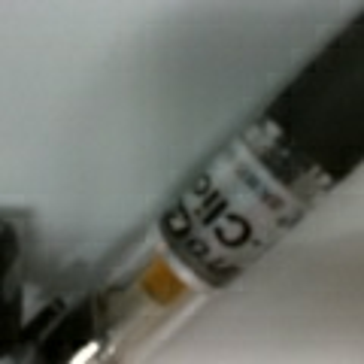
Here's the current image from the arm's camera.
[INFO] viewer distance to point (58,168) (inches): 2.4
[INFO] range to the pen at (228,219) (inches): 2.0
[INFO] point (247,262) range from camera (inches): 2.1
[INFO] point (16,344) depth estimate (inches): 2.4
[INFO] point (338,232) range from camera (inches): 2.4
[INFO] point (326,328) depth (from camera) (inches): 2.6
[INFO] point (247,86) camera distance (inches): 2.2
